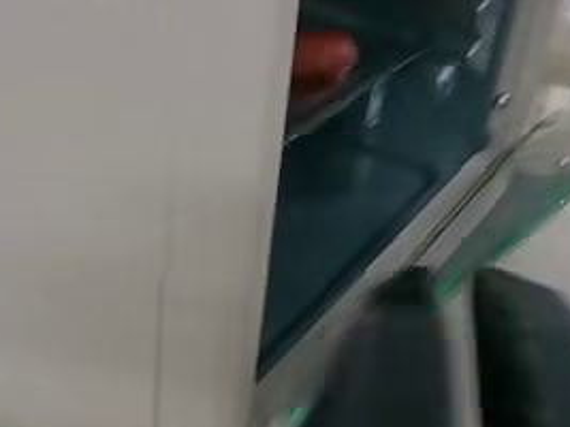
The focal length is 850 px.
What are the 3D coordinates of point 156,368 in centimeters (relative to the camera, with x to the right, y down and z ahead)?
(-3.0, 3.7, 20.7)

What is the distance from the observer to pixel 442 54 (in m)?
0.390

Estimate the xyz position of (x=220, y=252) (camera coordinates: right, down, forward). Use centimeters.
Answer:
(-1.3, 0.8, 18.3)

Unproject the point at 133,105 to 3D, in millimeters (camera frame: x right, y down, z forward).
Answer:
(-30, -22, 177)

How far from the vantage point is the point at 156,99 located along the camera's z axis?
173 millimetres

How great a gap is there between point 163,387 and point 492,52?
0.886ft

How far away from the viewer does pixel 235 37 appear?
15.8cm

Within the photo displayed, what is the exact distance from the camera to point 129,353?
21.0cm

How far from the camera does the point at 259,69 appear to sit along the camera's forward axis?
0.522 feet

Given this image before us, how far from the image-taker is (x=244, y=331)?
0.628 ft

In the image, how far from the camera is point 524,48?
404 millimetres

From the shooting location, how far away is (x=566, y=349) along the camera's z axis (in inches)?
2.85

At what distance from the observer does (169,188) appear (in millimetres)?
181
